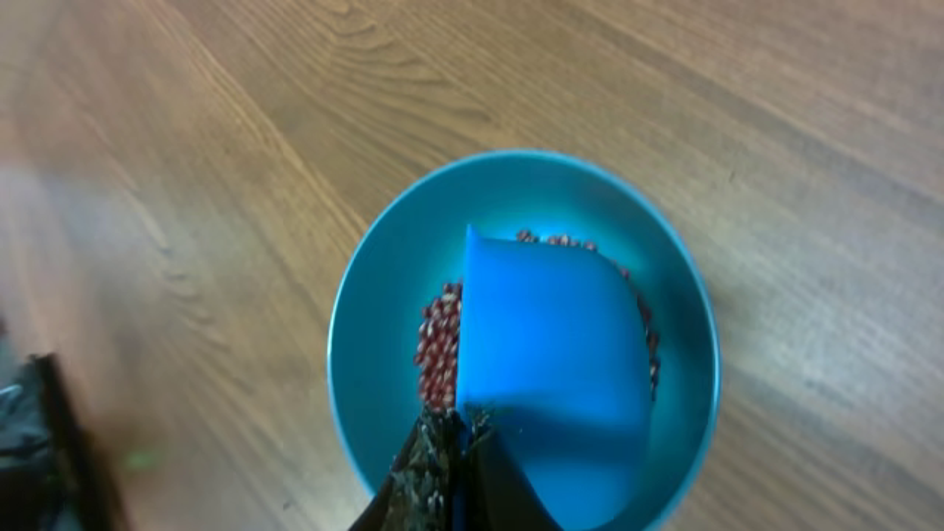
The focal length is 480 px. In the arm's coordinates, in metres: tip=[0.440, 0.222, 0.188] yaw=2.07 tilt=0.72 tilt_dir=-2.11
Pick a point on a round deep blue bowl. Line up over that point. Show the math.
Round deep blue bowl: pixel (519, 189)
Spot straight below the gripper: (611, 382)
Offset right in the image ≈ -0.028 m
Offset up in the image ≈ 0.093 m
Image right, in the arm's axes = (cos(yaw), sin(yaw)) = (cos(2.07), sin(2.07)) = (-0.479, 0.878)
Image up, in the arm's axes = (-sin(yaw), cos(yaw)) = (-0.878, -0.479)
Move = offset right × image right + offset up × image up = -0.028 × (-0.479, 0.878) + 0.093 × (-0.878, -0.479) = (-0.068, -0.069) m
New position = tip + move = (0.440, 0.222) + (-0.068, -0.069) = (0.372, 0.153) m
Distance to move = √((-0.068)² + (-0.069)²) = 0.097 m
Lined up before the move (within 0.02 m)? 0.097 ≥ 0.02, so no
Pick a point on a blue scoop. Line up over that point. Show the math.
Blue scoop: pixel (552, 341)
Spot straight below the gripper: (611, 382)
Offset right in the image ≈ 0.012 m (measured parallel to the ground, though from here the point appears left of the landing spot)
Offset up in the image ≈ 0.020 m
Image right, in the arm's axes = (cos(yaw), sin(yaw)) = (cos(2.07), sin(2.07)) = (-0.479, 0.878)
Image up, in the arm's axes = (-sin(yaw), cos(yaw)) = (-0.878, -0.479)
Move = offset right × image right + offset up × image up = 0.012 × (-0.479, 0.878) + 0.020 × (-0.878, -0.479) = (-0.023, 0.001) m
New position = tip + move = (0.440, 0.222) + (-0.023, 0.001) = (0.417, 0.223) m
Distance to move = √((-0.023)² + 0.001²) = 0.023 m
Lined up before the move (within 0.02 m)? 0.023 ≥ 0.02, so no
